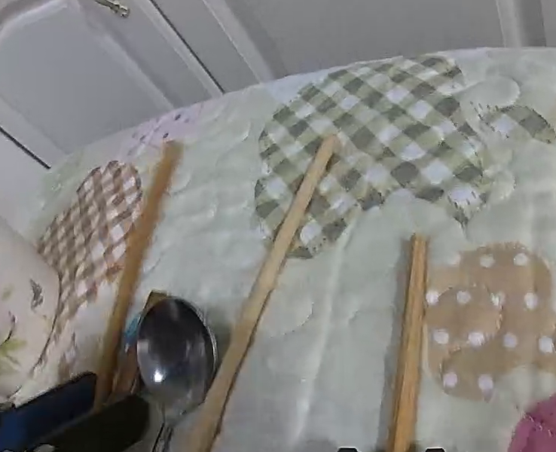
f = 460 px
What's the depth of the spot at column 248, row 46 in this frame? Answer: 517 mm.
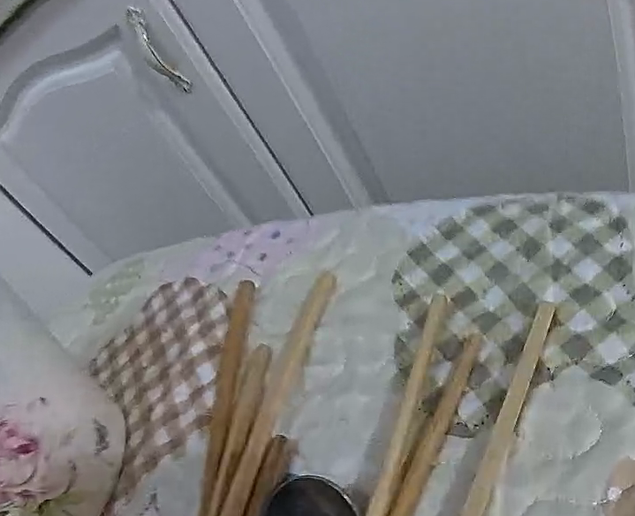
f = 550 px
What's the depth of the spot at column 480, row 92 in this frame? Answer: 441 mm.
